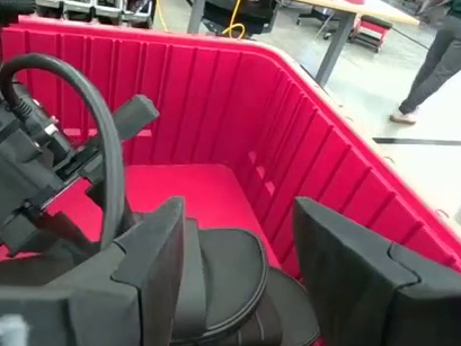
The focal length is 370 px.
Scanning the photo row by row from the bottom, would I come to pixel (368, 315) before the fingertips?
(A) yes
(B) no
A
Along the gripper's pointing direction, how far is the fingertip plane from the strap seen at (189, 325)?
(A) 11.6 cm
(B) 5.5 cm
A
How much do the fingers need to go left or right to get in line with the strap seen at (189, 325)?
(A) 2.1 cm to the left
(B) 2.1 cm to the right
A
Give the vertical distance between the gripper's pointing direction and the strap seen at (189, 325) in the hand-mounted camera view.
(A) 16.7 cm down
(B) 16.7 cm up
A
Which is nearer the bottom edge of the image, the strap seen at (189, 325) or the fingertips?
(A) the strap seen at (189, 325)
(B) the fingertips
A
